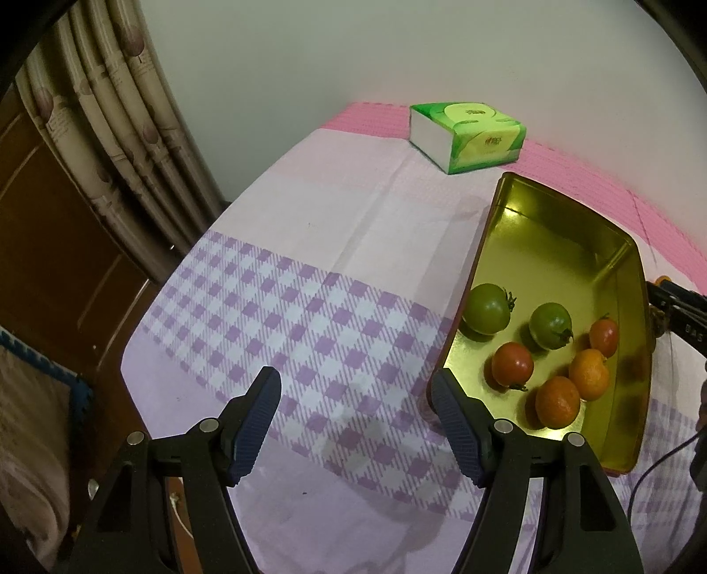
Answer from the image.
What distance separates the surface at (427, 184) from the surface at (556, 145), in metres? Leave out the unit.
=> 0.298
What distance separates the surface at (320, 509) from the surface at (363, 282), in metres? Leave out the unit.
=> 0.176
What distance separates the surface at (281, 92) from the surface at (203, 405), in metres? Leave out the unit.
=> 0.633
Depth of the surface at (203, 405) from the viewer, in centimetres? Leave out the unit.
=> 18.0
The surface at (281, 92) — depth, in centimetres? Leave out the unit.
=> 47.6
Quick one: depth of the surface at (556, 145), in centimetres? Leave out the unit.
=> 31.5
